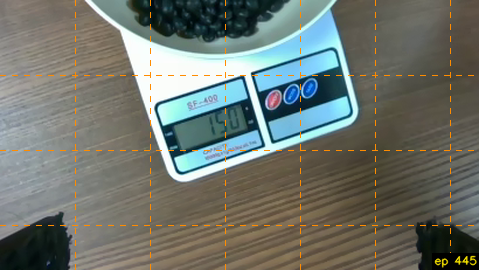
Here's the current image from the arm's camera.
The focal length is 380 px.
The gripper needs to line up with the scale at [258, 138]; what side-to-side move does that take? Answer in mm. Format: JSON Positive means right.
{"right_mm": 4}
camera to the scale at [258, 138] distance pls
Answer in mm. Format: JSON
{"value_mm": 285}
